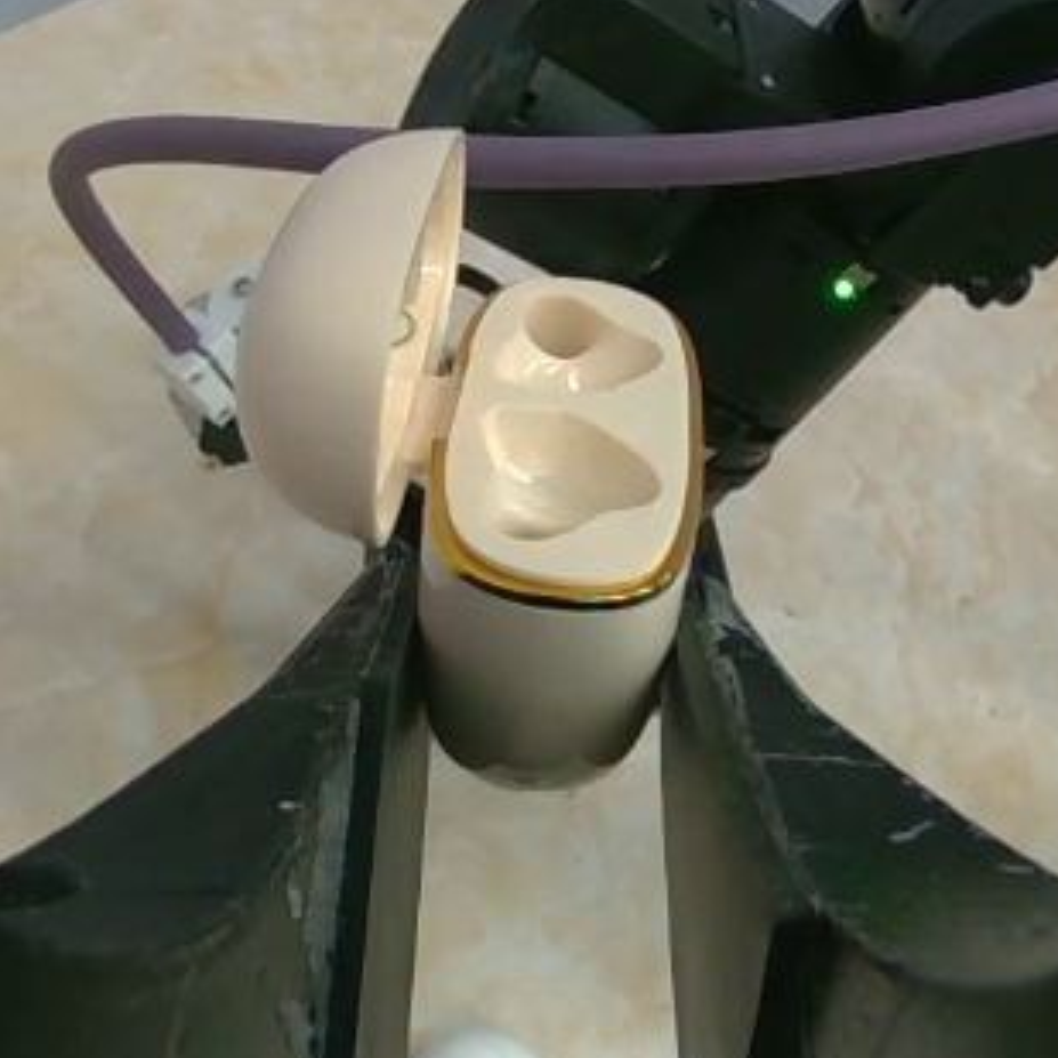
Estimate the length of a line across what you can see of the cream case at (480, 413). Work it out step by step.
True size ≈ 5.0 cm
Opposite edges: (323, 174), (652, 675)
Apparent size = √((652 − 323)² + (675 − 174)²) = 599 px
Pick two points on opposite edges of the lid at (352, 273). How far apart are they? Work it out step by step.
True size ≈ 3.3 cm
Opposite edges: (308, 517), (377, 140)
Apparent size = √((377 − 308)² + (517 − 140)²) = 383 px
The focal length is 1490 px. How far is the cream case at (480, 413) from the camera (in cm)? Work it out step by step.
Depth = focal length × true size ÷ apparent size = 1490 × 5.0 ÷ 599 = 12.4 cm
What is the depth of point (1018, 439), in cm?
66.8
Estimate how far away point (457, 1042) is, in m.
0.376
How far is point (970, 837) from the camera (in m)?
0.084
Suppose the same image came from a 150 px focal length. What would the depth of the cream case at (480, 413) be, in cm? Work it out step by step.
Depth = focal length × true size ÷ apparent size = 150 × 5.0 ÷ 599 = 1.3 cm
